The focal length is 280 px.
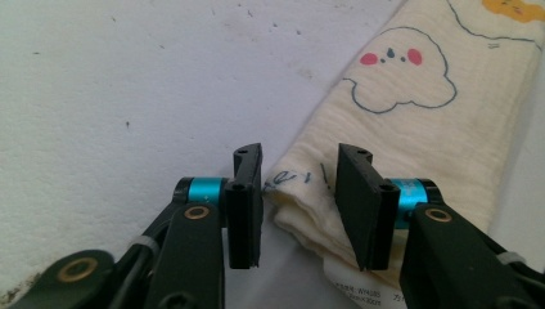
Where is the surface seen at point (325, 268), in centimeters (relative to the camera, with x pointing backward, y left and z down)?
(-9.3, -1.8, 3.8)

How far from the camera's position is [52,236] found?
0.090 metres

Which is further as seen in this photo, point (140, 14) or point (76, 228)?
point (140, 14)

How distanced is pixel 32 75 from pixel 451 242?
0.165m

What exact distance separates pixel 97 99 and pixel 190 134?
0.044 m

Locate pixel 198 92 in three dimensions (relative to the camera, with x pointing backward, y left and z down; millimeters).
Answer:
(-128, 34, -28)

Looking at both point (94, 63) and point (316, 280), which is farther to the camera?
point (94, 63)

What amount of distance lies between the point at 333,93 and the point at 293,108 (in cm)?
2.1

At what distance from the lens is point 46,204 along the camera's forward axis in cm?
9.5

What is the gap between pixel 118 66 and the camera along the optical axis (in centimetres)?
12.9

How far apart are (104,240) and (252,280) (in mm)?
51

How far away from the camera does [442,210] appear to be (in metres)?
0.074

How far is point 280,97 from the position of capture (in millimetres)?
134

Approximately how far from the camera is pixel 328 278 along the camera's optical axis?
0.093 meters

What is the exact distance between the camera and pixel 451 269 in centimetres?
5.6

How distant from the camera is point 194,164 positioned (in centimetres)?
11.0

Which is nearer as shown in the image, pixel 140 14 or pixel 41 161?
pixel 41 161

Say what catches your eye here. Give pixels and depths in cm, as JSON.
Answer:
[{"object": "label", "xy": [360, 286], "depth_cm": 7.8}]
